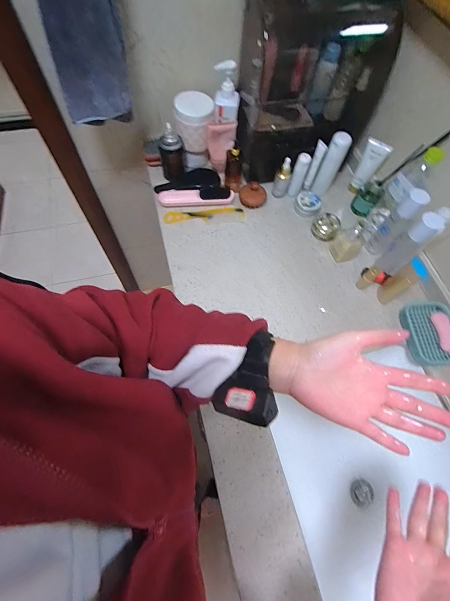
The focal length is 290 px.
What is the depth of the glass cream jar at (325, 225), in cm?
74.4
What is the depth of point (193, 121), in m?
0.696
